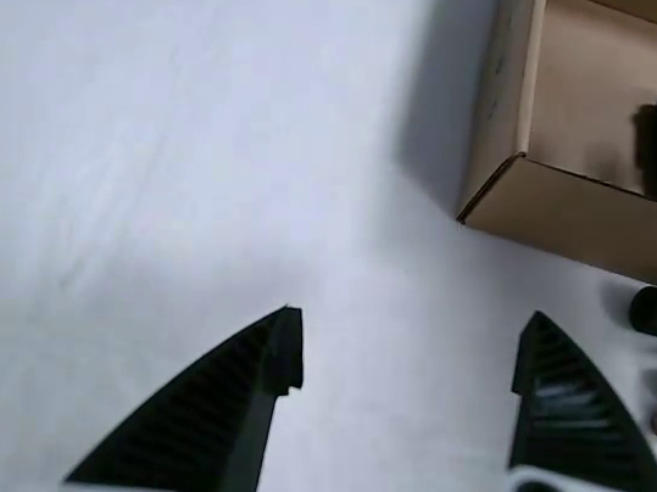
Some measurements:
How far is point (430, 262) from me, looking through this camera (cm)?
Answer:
Its depth is about 21.8cm.
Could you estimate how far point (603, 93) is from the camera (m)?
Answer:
Point (603, 93) sits about 0.274m away.
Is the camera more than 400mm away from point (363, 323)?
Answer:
no
